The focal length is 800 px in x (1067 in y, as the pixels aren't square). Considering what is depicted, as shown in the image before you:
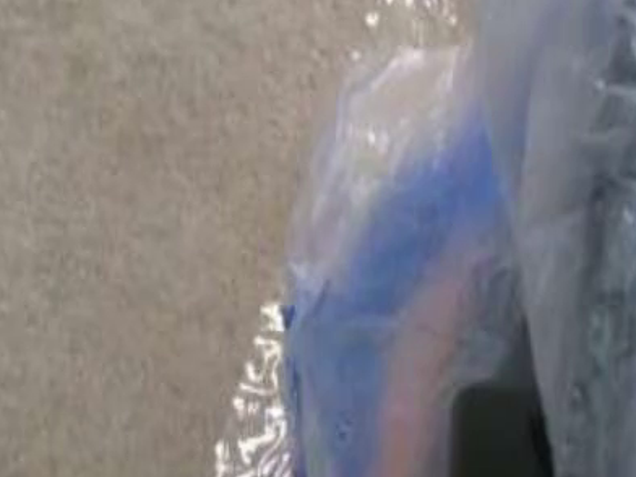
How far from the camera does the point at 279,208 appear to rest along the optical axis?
1.276 ft

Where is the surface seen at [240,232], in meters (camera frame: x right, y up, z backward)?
(-0.033, 0.001, -0.385)

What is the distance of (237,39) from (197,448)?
148 millimetres

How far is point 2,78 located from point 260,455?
16.9 centimetres

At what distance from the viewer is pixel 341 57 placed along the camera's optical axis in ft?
1.34

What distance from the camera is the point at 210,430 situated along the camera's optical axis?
1.188ft

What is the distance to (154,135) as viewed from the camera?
0.40 m

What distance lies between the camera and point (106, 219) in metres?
0.38

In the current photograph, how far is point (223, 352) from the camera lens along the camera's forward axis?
0.37 m

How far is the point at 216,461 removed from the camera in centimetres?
35.9

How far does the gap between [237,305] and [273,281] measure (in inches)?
0.71

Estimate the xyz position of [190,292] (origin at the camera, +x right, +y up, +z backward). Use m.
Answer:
(-0.054, -0.019, -0.377)

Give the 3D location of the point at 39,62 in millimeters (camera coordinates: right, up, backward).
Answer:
(-120, 57, -401)

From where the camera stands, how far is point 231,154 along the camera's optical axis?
0.39 meters

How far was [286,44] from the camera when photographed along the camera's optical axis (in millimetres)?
410

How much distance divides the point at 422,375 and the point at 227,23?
0.29 meters
